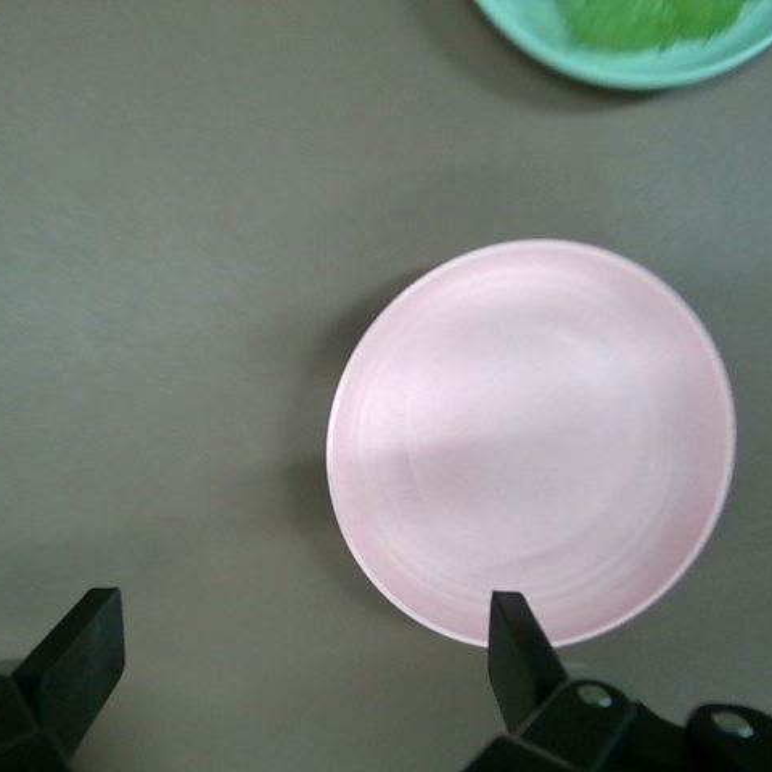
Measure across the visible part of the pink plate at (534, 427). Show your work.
Real size: about 19.9 cm
Edge pixels: (328, 442), (734, 442)
Size in pixels = 734 - 328 = 406 px
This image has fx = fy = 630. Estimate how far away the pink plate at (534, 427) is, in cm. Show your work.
Distance from the camera = focal length * real size / size in pixels = 630 * 19.9 / 406 = 30.9 cm
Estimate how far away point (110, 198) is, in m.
0.303
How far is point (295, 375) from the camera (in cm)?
31.9
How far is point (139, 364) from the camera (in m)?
0.314
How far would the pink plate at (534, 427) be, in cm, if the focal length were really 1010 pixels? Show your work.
Distance from the camera = focal length * real size / size in pixels = 1010 * 19.9 / 406 = 49.5 cm
